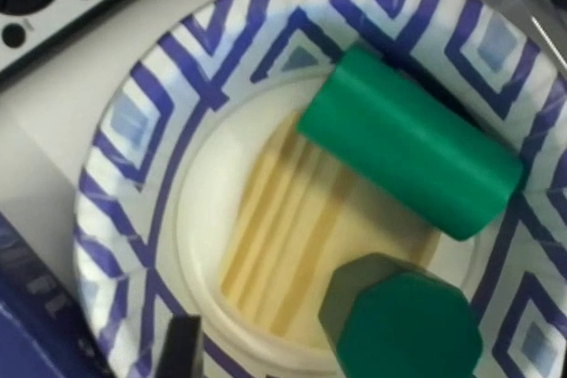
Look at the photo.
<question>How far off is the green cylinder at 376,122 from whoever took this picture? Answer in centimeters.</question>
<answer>18.8</answer>
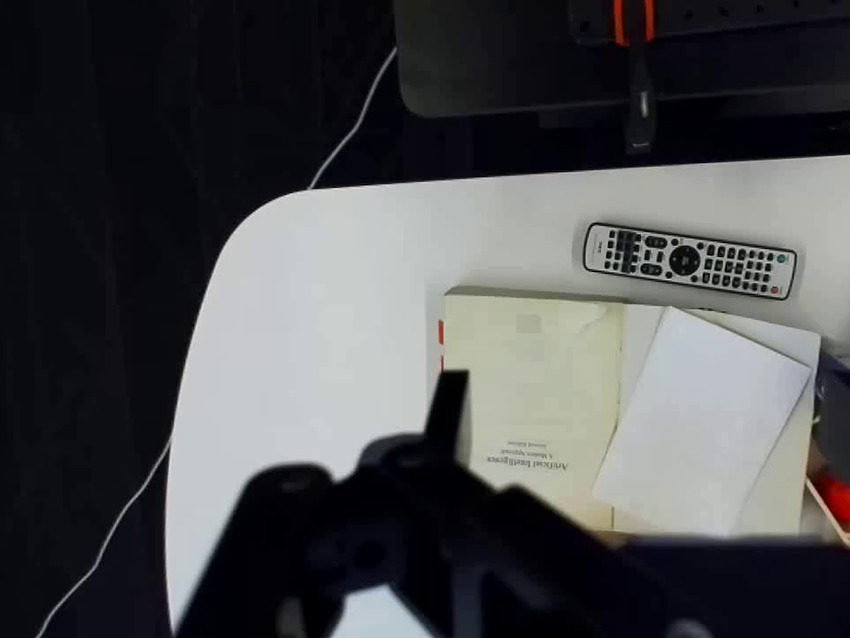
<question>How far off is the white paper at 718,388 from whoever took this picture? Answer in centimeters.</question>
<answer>62.2</answer>
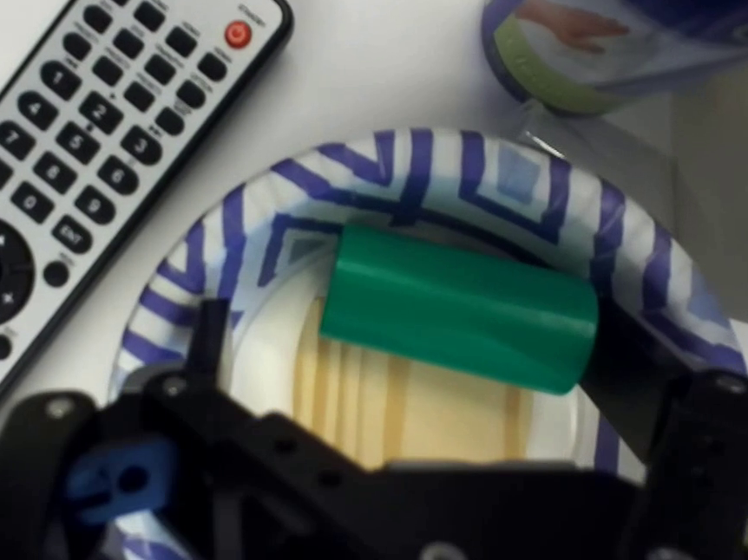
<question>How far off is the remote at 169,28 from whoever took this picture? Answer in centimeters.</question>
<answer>16.4</answer>
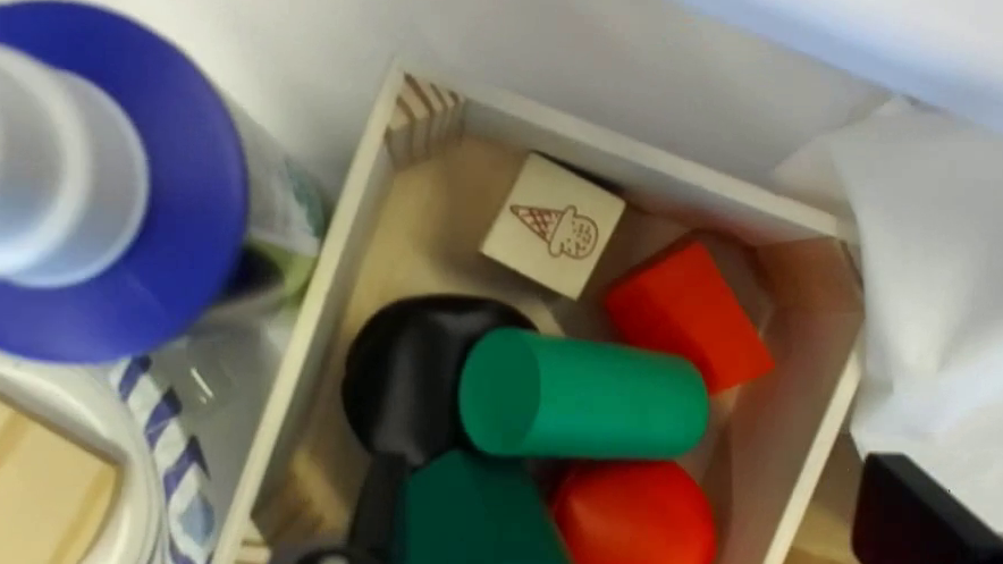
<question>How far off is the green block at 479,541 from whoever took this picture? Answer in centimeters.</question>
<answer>19.0</answer>
